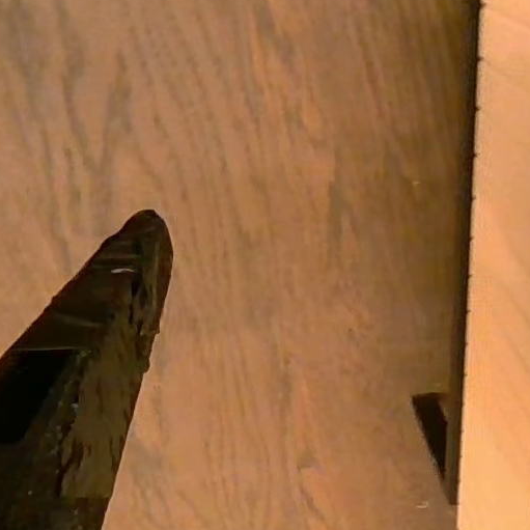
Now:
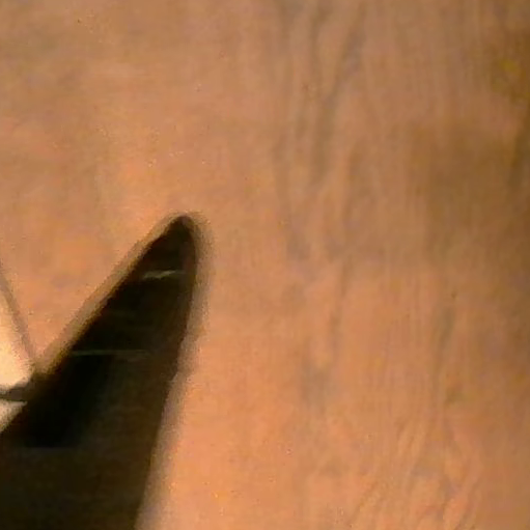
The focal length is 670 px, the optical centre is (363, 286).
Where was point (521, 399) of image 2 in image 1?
[380, 456]
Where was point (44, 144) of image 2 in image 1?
out of view
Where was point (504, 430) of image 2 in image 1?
[368, 489]
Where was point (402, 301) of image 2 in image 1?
[230, 372]
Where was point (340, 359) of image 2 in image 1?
[170, 439]
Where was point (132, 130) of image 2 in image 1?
out of view
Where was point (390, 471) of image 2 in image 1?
out of view
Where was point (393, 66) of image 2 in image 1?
[170, 122]
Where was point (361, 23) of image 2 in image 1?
[122, 76]
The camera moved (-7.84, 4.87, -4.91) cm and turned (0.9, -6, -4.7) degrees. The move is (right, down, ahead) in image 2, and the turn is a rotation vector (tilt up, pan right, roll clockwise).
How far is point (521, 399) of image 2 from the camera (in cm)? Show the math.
Match in image 1: (380, 456)
Lens distortion: small
Corrected for the turn = (380, 456) rotated by (-0.9, 6, 4.7) degrees = (436, 472)
Parallax in x = 436 - 521 = -85 px
Pixels from centre = 436 - 363 = 73 px
Depth = (focal length * move right - pixels from centre * move ahead) / parallax = (670 * (-7.84) - 73 * (-4.91)) / (-85) = (-5252.8 - (-358.43)) / (-85) = -4894.37 / (-85) = 57.6 cm
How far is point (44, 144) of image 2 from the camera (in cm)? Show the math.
Match in image 1: out of view, so can't triangulate
Depth ~ 43.2 cm
